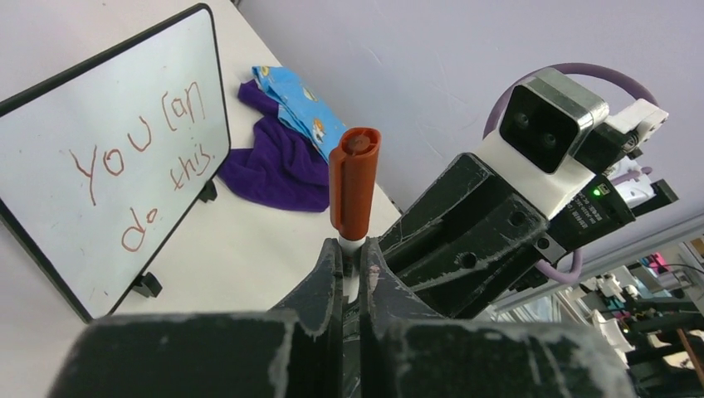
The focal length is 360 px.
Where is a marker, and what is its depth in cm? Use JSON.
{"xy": [355, 153], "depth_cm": 10.1}
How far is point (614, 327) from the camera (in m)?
1.280
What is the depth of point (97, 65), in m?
0.266
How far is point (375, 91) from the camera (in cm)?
83.9
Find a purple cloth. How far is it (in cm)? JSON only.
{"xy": [272, 173], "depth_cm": 58.6}
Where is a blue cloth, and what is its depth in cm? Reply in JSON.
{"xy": [306, 115], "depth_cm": 71.3}
